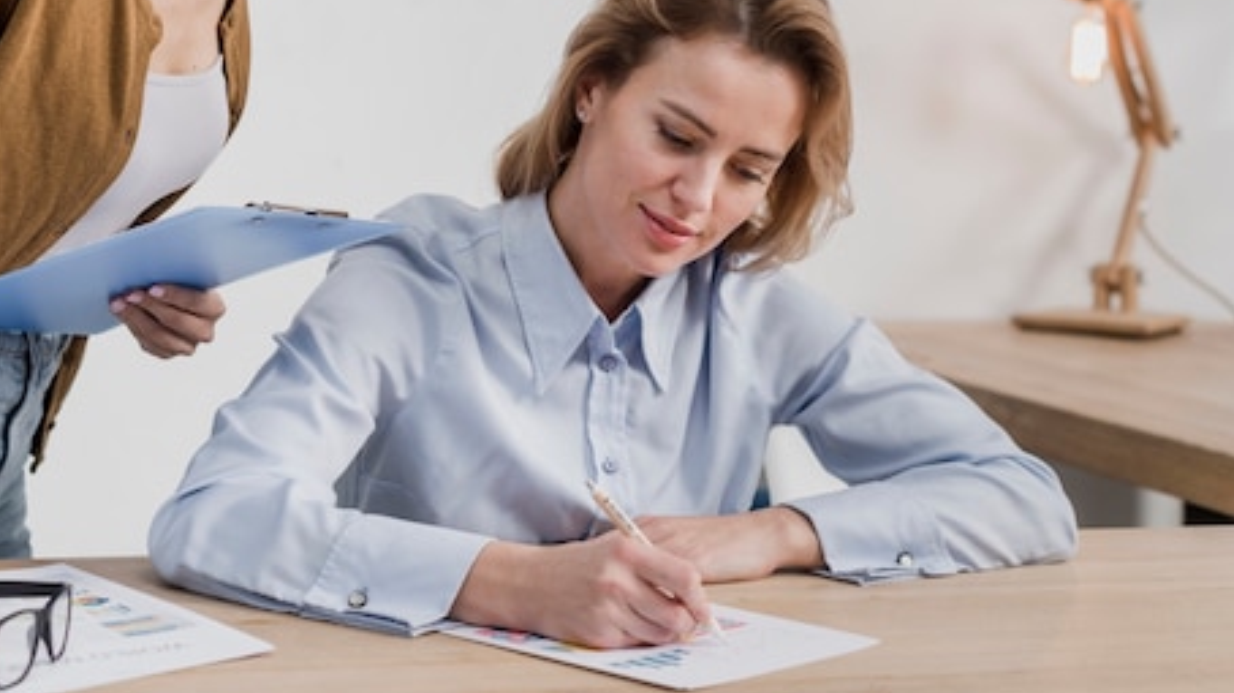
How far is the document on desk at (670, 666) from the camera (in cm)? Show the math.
Endpoints: (438, 631), (873, 645)
Actual size ≈ 25.5 cm
Apparent size = √((873 − 438)² + (645 − 631)²) = 435 px
Focal length ≈ 2320 px
Distance = focal length × actual size / apparent size = 2320 × 25.5 / 435 = 136.0 cm
